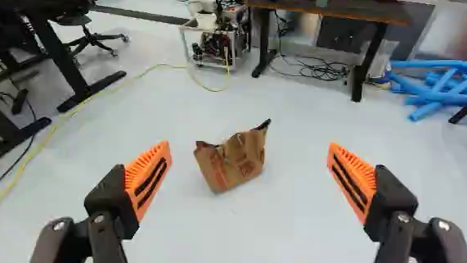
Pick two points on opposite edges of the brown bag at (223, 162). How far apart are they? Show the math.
Real span ≈ 32.2 cm
Edges: (200, 170), (264, 149)
Span in pixels = √((264 − 200)² + (170 − 149)²) = 67 px
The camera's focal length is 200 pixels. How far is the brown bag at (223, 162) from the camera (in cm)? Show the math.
Distance from the camera = focal length × real span ÷ span in pixels = 200 × 32.2 ÷ 67 = 96.1 cm
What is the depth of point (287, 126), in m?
1.323
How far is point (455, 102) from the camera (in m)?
1.393
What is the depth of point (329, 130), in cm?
129.8
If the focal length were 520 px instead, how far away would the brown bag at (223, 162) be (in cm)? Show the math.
Distance from the camera = focal length × real span ÷ span in pixels = 520 × 32.2 ÷ 67 = 249.9 cm
